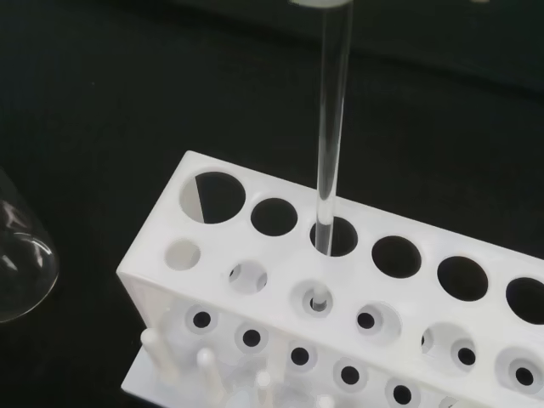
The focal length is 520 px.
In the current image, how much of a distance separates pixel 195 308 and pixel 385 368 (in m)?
0.132

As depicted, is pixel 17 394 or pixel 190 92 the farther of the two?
pixel 190 92

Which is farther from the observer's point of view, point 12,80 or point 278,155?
point 12,80

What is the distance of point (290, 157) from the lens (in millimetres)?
366

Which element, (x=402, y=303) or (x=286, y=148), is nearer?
(x=402, y=303)

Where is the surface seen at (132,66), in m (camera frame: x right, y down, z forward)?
(-0.111, -0.108, 0.409)

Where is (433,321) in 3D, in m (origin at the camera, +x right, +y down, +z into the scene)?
(0.064, 0.047, 0.210)

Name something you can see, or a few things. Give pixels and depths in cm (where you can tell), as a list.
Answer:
- white test tube rack (280, 280): 21.9 cm
- glass rod (330, 127)

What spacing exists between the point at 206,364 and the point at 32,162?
217mm

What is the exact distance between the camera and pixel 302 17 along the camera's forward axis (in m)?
0.446

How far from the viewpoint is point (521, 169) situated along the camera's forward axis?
14.44 inches

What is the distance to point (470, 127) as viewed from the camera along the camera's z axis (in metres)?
0.386

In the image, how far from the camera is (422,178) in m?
0.361

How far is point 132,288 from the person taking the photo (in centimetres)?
23.2

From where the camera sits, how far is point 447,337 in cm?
28.7

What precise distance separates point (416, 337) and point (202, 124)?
0.233 m

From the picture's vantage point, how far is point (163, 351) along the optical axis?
0.778 feet

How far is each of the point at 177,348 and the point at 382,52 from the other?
285 mm
